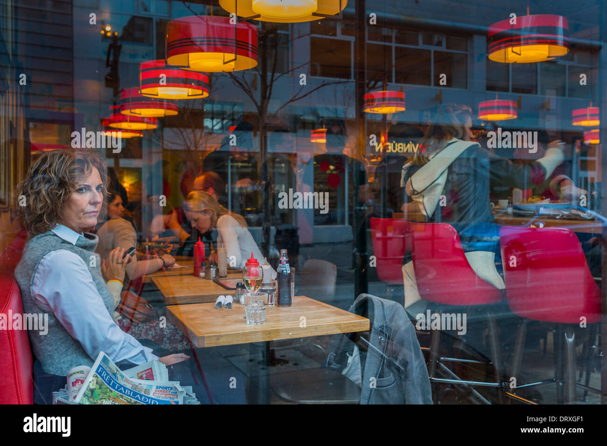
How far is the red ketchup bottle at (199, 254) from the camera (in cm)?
311.9
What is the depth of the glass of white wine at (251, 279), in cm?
215.6
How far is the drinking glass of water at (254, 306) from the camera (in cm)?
188.2
